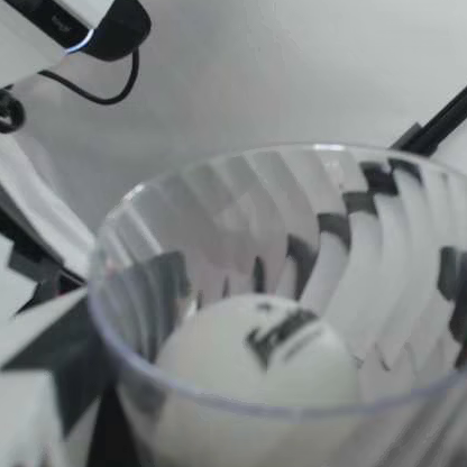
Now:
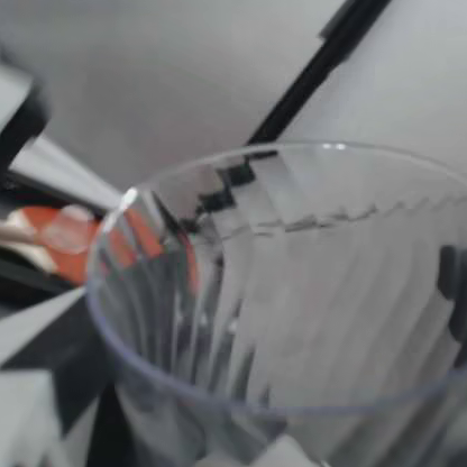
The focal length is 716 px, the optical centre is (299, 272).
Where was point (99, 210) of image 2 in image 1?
hidden
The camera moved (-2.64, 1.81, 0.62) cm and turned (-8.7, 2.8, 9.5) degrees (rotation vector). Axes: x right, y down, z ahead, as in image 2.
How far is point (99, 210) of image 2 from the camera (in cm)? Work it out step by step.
Match in image 1: hidden, so can't triangulate
Depth by eye ≈ 80.7 cm
